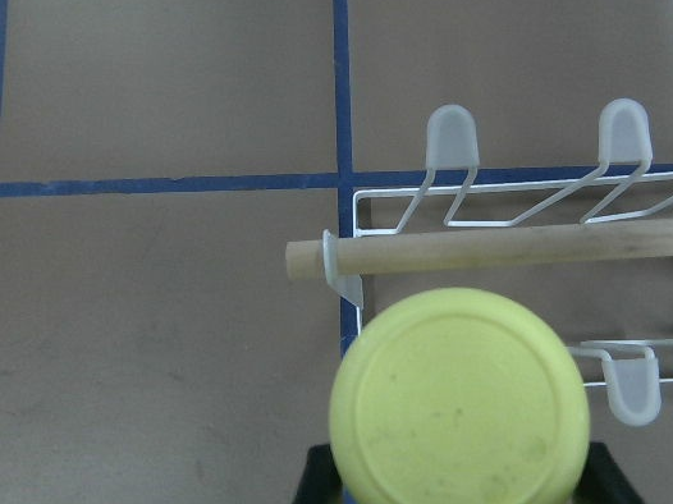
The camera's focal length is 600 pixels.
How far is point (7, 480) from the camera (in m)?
0.364
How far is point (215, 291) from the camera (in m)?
0.381
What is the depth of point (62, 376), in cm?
37.3
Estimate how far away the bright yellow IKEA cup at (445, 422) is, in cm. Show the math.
True size ~ 5.9 cm
Edges: (330, 422), (589, 422)
Size in the image = 589 - 330 = 259 px
Depth = focal length * true size / size in the image = 600 * 5.9 / 259 = 13.7 cm
